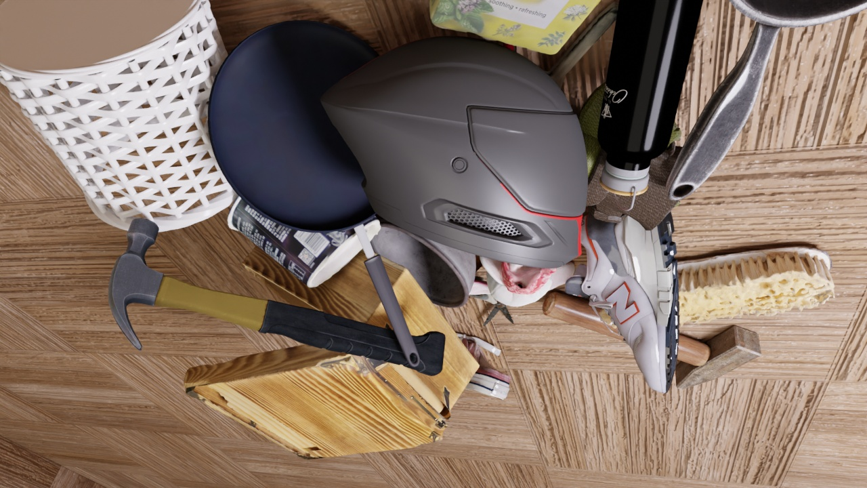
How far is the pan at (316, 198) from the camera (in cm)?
60.7
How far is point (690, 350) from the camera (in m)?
0.897
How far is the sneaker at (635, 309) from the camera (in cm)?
74.6
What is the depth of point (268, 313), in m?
0.602
